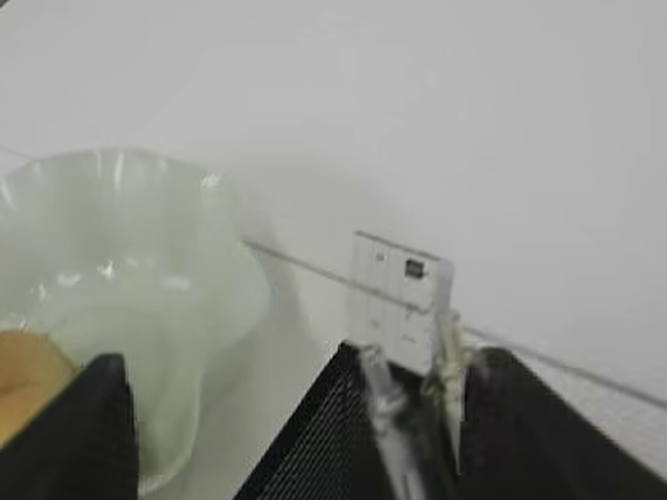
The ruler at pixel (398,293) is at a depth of 21.3 cm.
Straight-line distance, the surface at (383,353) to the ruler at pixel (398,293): 1.8 cm.
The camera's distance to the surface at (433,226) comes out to 39.1 cm.
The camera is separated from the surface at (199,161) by 47.4 cm.
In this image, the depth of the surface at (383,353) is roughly 21.9 cm.
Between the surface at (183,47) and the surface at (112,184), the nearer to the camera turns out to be the surface at (112,184).
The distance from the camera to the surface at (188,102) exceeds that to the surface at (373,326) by 29.4 cm.
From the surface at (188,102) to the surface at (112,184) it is 12.5 cm.
